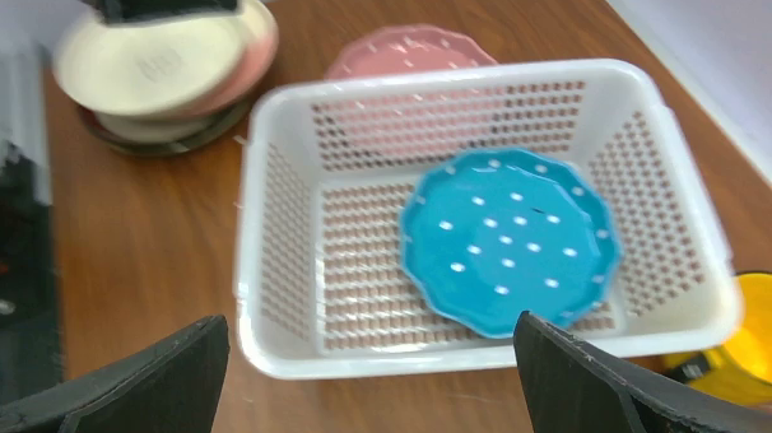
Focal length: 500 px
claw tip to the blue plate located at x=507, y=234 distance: 347 millimetres.
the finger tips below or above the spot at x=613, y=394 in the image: Above.
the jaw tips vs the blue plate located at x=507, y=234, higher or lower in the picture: Lower.
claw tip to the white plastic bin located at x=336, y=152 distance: 372 millimetres.
